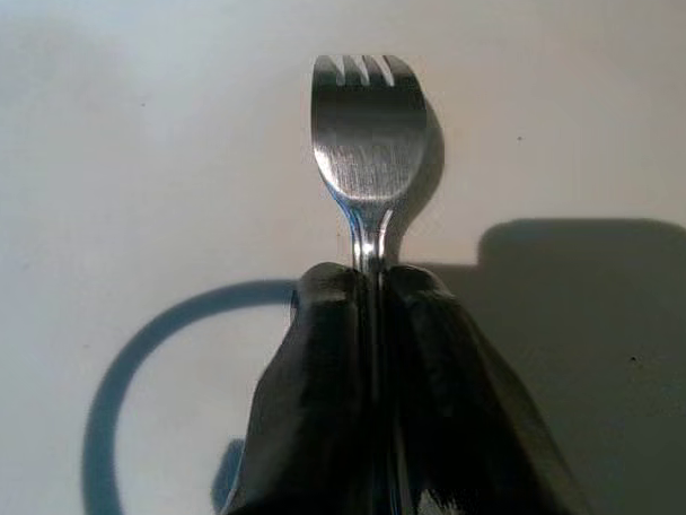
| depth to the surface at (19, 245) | 0.109 meters |
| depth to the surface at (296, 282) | 0.106 meters |
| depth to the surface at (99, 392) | 0.099 meters |
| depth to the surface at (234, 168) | 0.113 meters |
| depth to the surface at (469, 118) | 0.119 meters |
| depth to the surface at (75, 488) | 0.094 meters |
